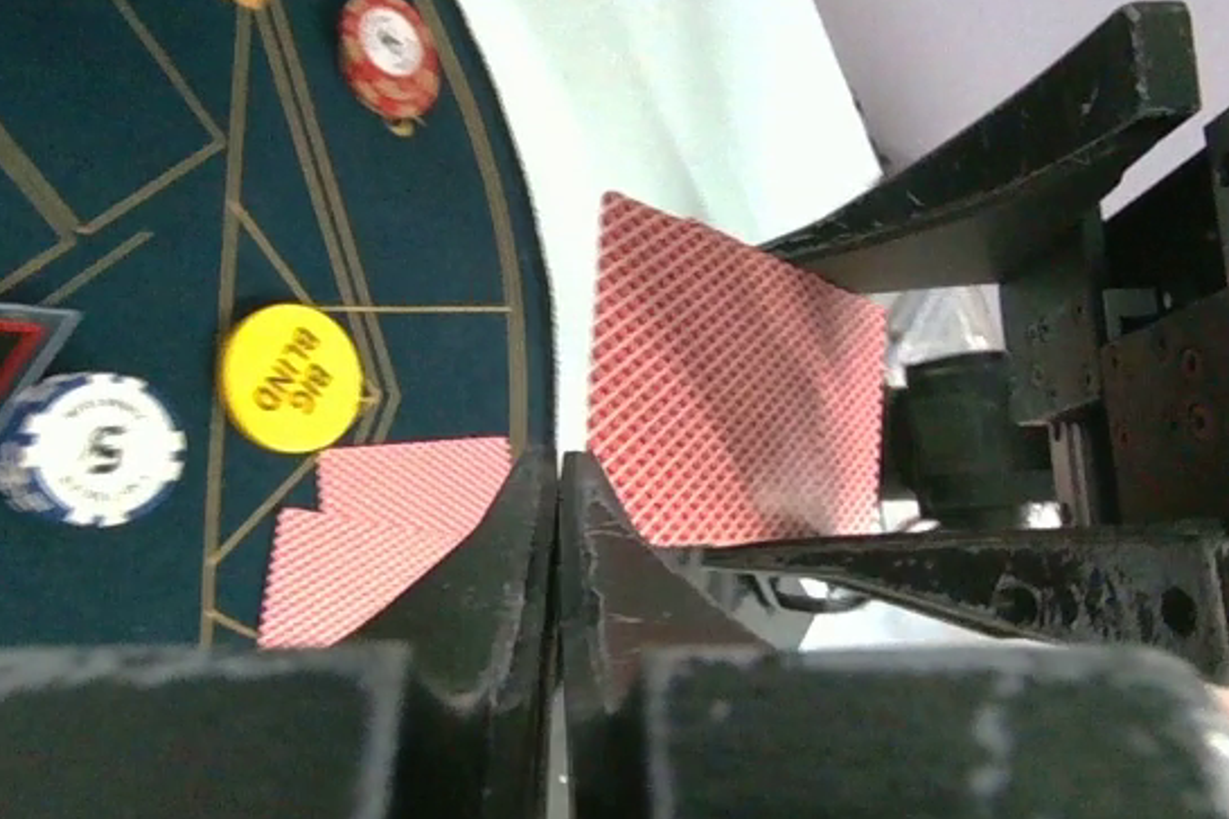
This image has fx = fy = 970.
How far does the camera sit from the red-backed card seen at (734, 344)? Answer: 20.4 cm
need width of the red chip seen at (386, 57) Answer: 4.6 cm
Report the point-to-point distance between the red-backed card seen at (734, 344) and the red chip seen at (386, 57). Answer: 22.5 cm
Checking: how far is the red chip seen at (386, 57) from my camera right now? Answer: 36.9 cm
